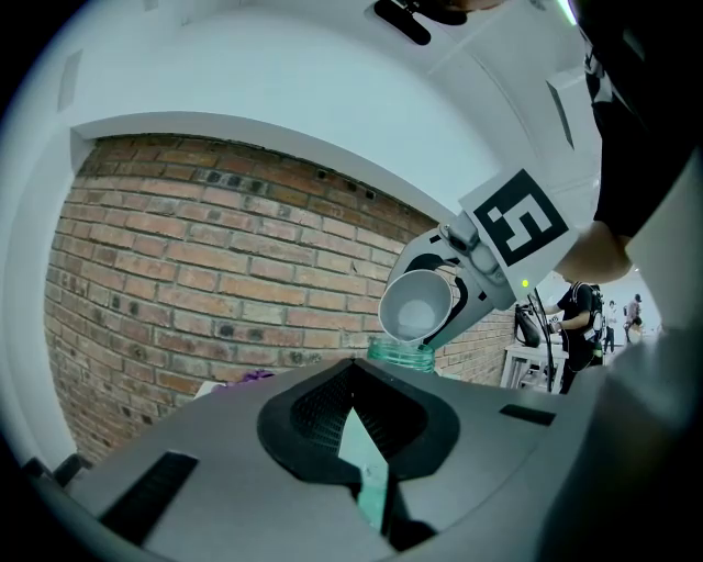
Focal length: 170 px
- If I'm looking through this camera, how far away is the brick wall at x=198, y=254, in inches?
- 13.4 in, roughly.
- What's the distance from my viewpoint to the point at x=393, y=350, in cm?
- Roughly 13.3 cm.
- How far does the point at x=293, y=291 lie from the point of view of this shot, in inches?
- Around 17.5 in.
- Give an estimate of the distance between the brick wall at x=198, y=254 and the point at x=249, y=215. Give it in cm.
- Approximately 17.3 cm.
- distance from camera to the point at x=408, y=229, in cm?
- Maybe 65.5 cm.
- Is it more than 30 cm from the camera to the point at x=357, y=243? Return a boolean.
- True
